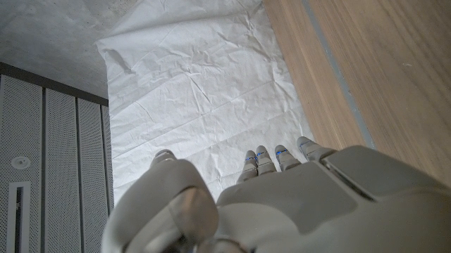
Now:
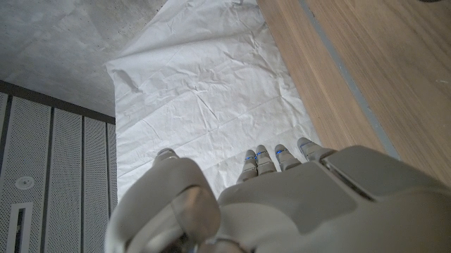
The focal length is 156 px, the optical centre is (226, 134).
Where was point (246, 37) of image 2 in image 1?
[242, 18]
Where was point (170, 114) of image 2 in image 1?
[163, 96]
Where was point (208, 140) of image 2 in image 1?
[200, 123]
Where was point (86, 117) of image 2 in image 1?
[79, 99]
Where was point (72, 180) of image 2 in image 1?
[69, 161]
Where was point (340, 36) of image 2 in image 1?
[326, 17]
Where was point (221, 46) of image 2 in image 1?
[215, 26]
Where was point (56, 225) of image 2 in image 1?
[54, 204]
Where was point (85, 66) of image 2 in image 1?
[75, 44]
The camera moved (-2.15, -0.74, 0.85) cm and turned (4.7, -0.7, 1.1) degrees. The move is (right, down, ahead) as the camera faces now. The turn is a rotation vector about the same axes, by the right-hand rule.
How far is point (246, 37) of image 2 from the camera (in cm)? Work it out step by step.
In image 1: (242, 18)
Lens distortion: small, but non-square pixels can throw off triangulation
Estimated depth ≈ 63.4 cm
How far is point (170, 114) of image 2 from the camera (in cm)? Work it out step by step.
In image 1: (163, 96)
Lens distortion: small
Corrected for the turn = (163, 96) rotated by (-4.7, 0.7, -1.1) degrees = (166, 111)
Parallax in x = 166 - 170 = -4 px, too small to triangulate
Estimated depth ≈ 68.8 cm
